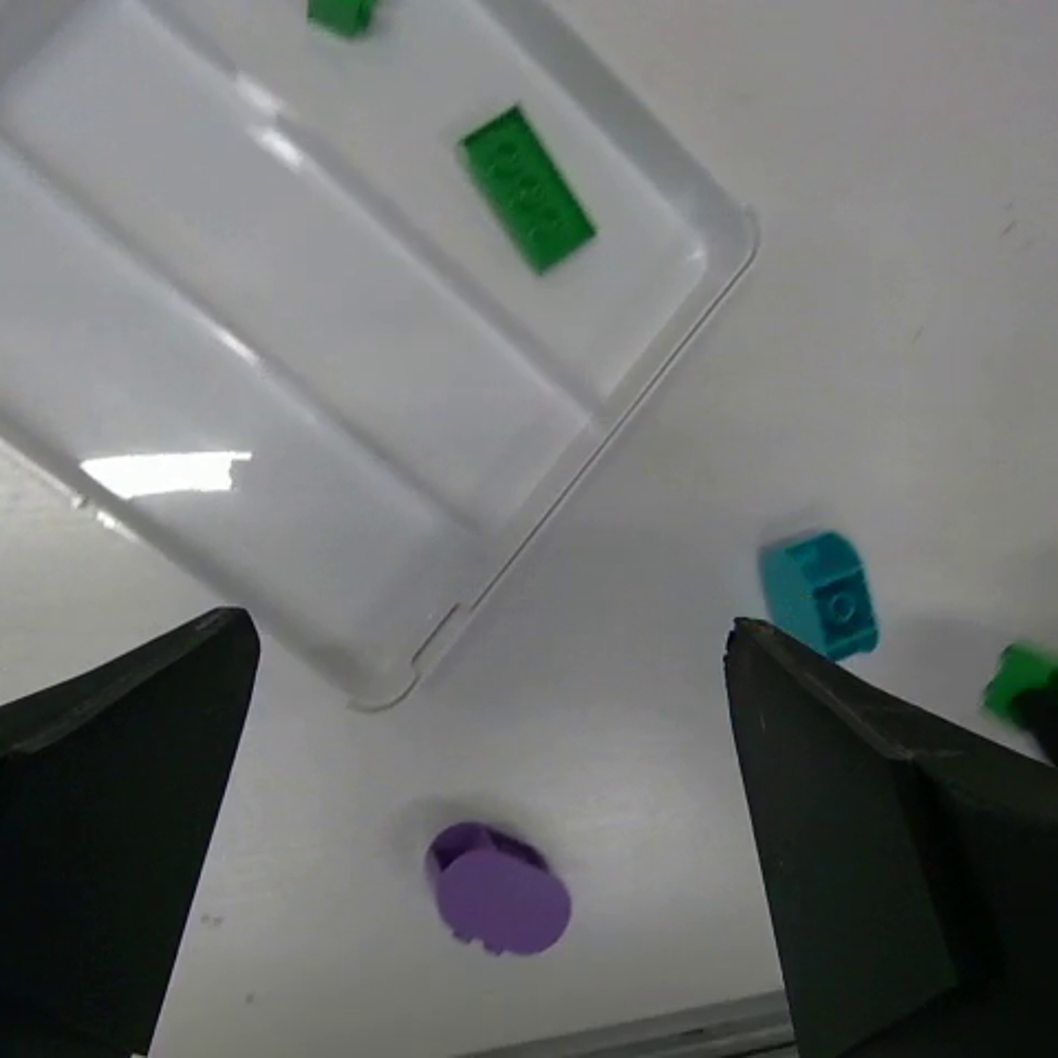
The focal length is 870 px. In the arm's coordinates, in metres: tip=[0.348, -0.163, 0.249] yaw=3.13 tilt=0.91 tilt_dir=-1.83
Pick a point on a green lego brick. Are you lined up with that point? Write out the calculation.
Green lego brick: at (514, 170)
Spot straight below the gripper: (341, 566)
Error right in the image ≈ 0.067 m
Error up in the image ≈ 0.168 m
Image right, in the arm's axes = (cos(yaw), sin(yaw)) = (cos(3.13), sin(3.13)) = (-1.000, 0.012)
Image up, in the arm's axes = (-sin(yaw), cos(yaw)) = (-0.012, -1.000)
Move = error right · image right + error up · image up = 0.067 · (-1.000, 0.012) + 0.168 · (-0.012, -1.000) = (-0.069, -0.167) m
New position = tip + move = (0.348, -0.163) + (-0.069, -0.167) = (0.279, -0.330) m
Length of the move = √((-0.069)² + (-0.167)²) = 0.181 m
Lined up (within 0.02 m)? 0.181 ≥ 0.02, so no
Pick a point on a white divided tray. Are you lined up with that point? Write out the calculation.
White divided tray: at (181, 241)
Spot straight below the gripper: (341, 566)
Error right in the image ≈ -0.066 m
Error up in the image ≈ 0.129 m
Image right, in the arm's axes = (cos(yaw), sin(yaw)) = (cos(3.13), sin(3.13)) = (-1.000, 0.012)
Image up, in the arm's axes = (-sin(yaw), cos(yaw)) = (-0.012, -1.000)
Move = error right · image right + error up · image up = -0.066 · (-1.000, 0.012) + 0.129 · (-0.012, -1.000) = (0.064, -0.130) m
New position = tip + move = (0.348, -0.163) + (0.064, -0.130) = (0.412, -0.293) m
Length of the move = √(0.064² + (-0.130)²) = 0.145 m
Lined up (within 0.02 m)? 0.145 ≥ 0.02, so no
